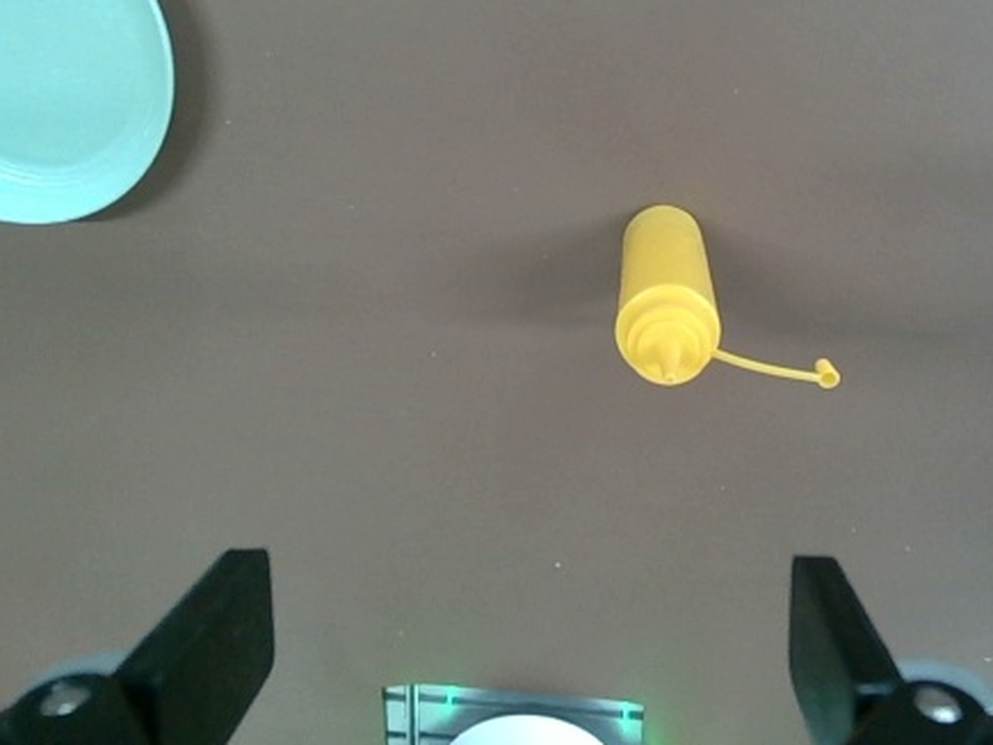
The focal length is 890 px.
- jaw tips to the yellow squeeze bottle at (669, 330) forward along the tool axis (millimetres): 229
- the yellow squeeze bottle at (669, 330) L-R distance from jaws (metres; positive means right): +0.05
